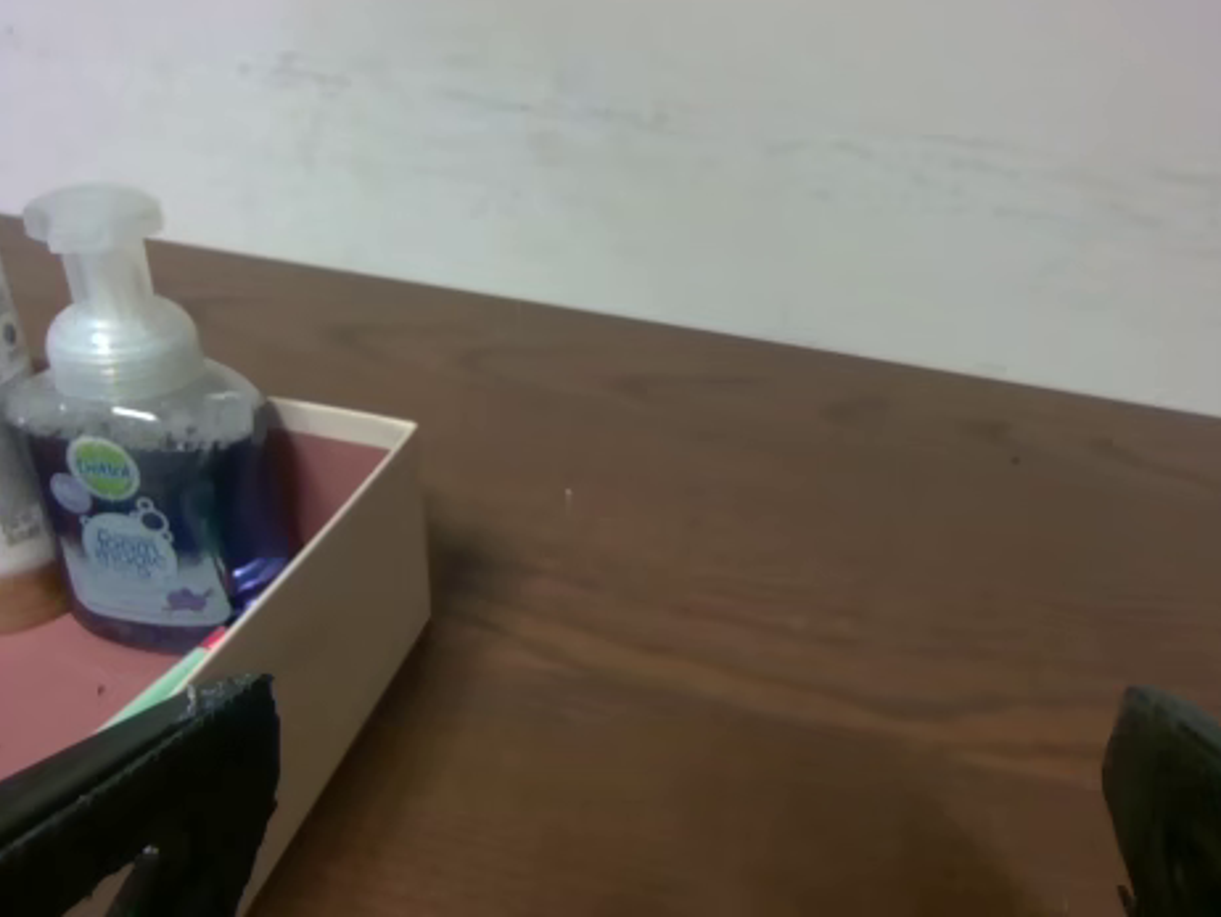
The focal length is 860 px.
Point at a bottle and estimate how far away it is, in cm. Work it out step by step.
Location: (141, 426)
Endpoints: (28, 452), (243, 379)
Size in pixels = √((243 − 28)² + (452 − 379)²) = 227 px
Real size ≈ 7.1 cm
Depth = focal length × real size / size in pixels = 860 × 7.1 / 227 = 26.9 cm
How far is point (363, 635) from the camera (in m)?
0.285
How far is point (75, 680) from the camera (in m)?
0.304
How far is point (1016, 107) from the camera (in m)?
0.508
